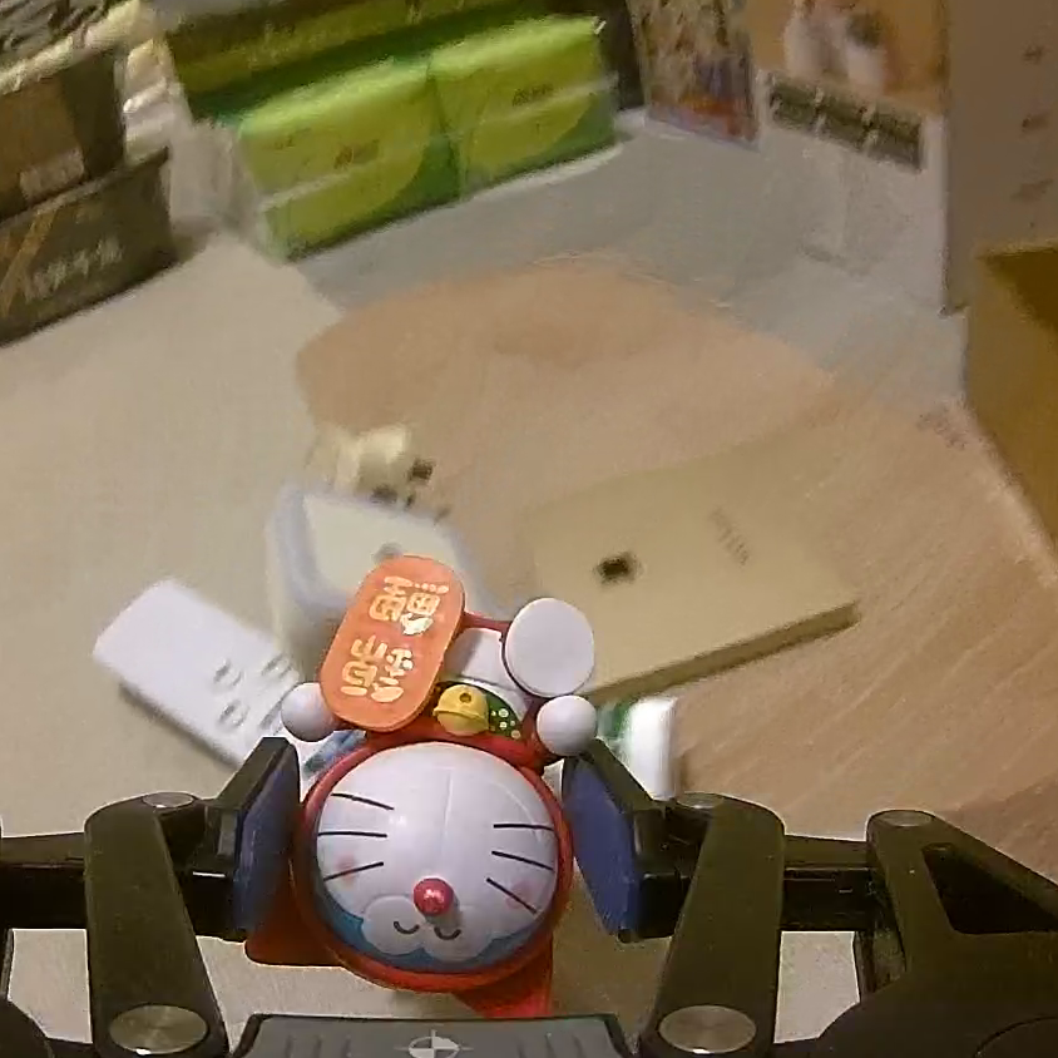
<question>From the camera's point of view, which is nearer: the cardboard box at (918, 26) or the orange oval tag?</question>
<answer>The closer one is the orange oval tag.</answer>
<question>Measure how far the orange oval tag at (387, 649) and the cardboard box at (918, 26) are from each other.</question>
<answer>roughly 346mm</answer>
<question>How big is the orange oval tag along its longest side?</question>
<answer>I'd put the orange oval tag at 28mm.</answer>
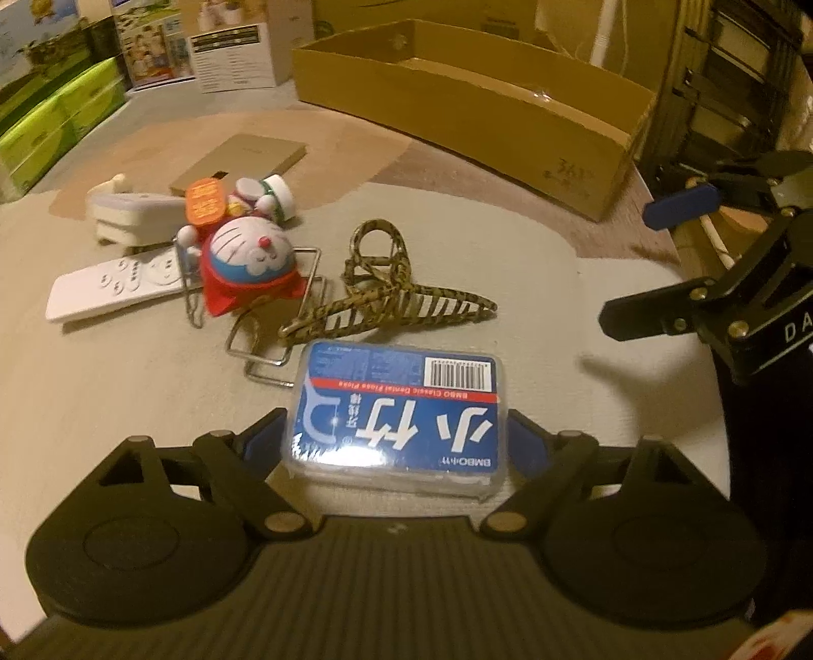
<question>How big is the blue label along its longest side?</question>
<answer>I'd put the blue label at 74mm.</answer>
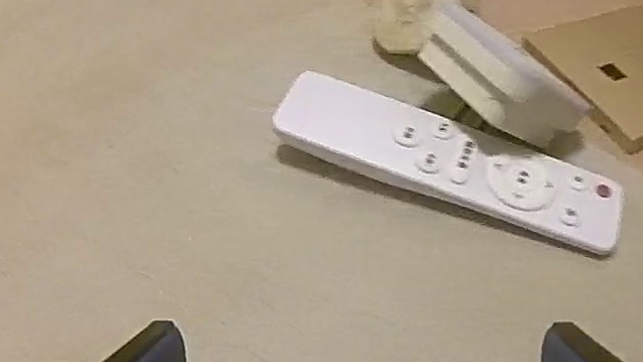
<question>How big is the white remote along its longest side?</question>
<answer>I'd put the white remote at 147mm.</answer>
